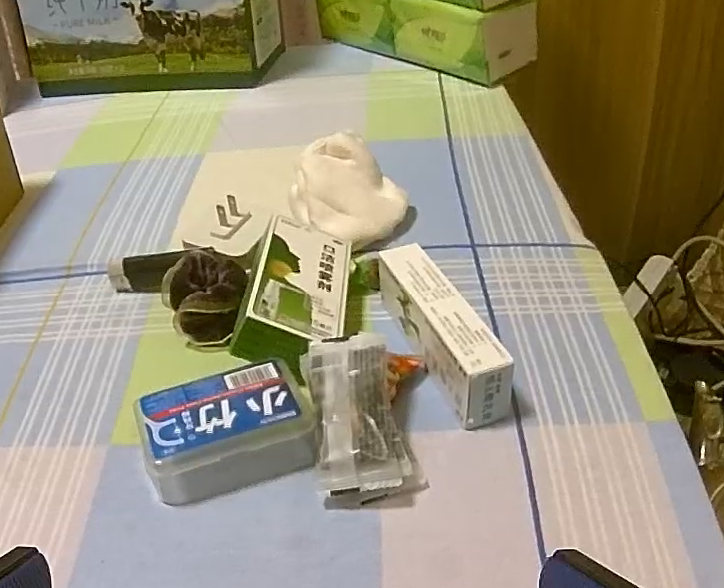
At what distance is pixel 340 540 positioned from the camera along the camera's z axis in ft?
1.104

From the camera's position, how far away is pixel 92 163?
0.672 metres

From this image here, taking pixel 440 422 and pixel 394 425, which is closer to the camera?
pixel 394 425

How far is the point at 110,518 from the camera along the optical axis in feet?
1.141

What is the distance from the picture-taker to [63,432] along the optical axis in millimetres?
398

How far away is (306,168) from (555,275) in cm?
19.2

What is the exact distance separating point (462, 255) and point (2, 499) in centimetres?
34.1

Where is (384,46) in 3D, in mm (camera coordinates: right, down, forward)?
(30, -288, 835)

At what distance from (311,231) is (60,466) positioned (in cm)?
21.9

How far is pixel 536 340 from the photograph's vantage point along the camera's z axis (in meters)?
0.450

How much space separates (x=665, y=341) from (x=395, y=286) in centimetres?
58.4

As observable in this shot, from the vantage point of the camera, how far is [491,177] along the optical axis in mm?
611

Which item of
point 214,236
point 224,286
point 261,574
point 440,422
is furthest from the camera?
point 214,236

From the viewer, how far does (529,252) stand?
1.723 ft

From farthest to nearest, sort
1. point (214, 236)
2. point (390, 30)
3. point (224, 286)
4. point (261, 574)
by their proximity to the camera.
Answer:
1. point (390, 30)
2. point (214, 236)
3. point (224, 286)
4. point (261, 574)

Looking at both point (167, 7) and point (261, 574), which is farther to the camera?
point (167, 7)

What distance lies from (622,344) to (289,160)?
0.336 meters

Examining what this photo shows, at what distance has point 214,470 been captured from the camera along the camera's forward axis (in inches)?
13.92

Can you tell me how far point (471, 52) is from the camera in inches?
29.39

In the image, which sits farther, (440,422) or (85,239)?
(85,239)

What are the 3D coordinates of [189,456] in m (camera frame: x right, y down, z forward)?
(-0.083, 0.078, 0.347)

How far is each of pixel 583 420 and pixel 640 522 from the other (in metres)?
0.073

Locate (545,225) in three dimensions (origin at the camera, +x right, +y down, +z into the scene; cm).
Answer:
(13.9, -5.3, 55.3)
